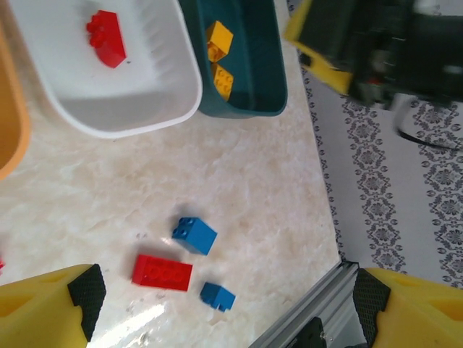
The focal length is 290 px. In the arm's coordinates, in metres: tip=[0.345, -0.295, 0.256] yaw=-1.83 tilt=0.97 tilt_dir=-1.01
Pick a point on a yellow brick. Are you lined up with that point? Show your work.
Yellow brick: at (219, 36)
Spot straight below the gripper: (47, 248)
Offset right in the image ≈ 0.169 m
Offset up in the image ≈ 0.287 m
Image right, in the arm's axes = (cos(yaw), sin(yaw)) = (cos(-1.83), sin(-1.83)) = (-0.256, -0.967)
Image up, in the arm's axes = (-sin(yaw), cos(yaw)) = (0.967, -0.256)
Move = offset right · image right + offset up · image up = 0.169 · (-0.256, -0.967) + 0.287 · (0.967, -0.256) = (0.234, -0.237) m
Goal = tip + move = (0.345, -0.295) + (0.234, -0.237) = (0.579, -0.532) m
Length of the move = √(0.234² + (-0.237)²) = 0.333 m
Lined up (within 0.02 m)? 0.333 ≥ 0.02, so no
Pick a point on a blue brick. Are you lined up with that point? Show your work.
Blue brick: at (193, 235)
Spot straight below the gripper: (47, 248)
Offset right in the image ≈ 0.142 m
Offset up in the image ≈ 0.013 m
Image right, in the arm's axes = (cos(yaw), sin(yaw)) = (cos(-1.83), sin(-1.83)) = (-0.256, -0.967)
Image up, in the arm's axes = (-sin(yaw), cos(yaw)) = (0.967, -0.256)
Move = offset right · image right + offset up · image up = 0.142 · (-0.256, -0.967) + 0.013 · (0.967, -0.256) = (-0.024, -0.141) m
Goal = tip + move = (0.345, -0.295) + (-0.024, -0.141) = (0.321, -0.436) m
Length of the move = √((-0.024)² + (-0.141)²) = 0.143 m
Lined up (within 0.02 m)? 0.143 ≥ 0.02, so no
